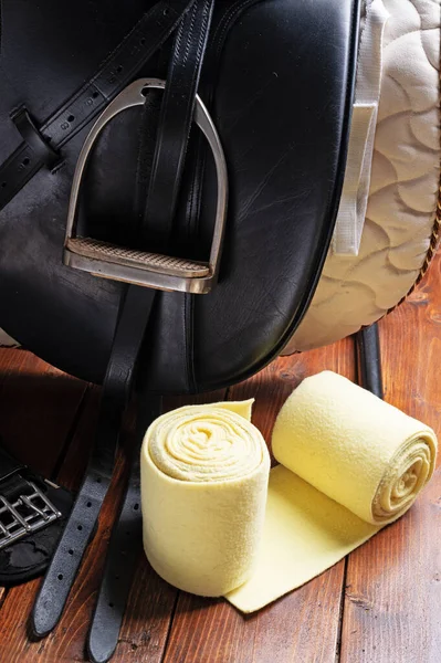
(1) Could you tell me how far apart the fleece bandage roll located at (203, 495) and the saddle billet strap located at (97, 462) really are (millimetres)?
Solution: Approximately 166 mm.
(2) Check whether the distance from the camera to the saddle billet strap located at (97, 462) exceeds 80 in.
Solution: No.
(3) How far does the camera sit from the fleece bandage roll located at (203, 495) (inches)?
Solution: Approximately 42.6 in.
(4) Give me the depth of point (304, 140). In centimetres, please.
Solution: Approximately 111.3 cm.
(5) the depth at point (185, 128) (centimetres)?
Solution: Approximately 111.5 cm.
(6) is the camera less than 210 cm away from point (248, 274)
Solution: Yes.
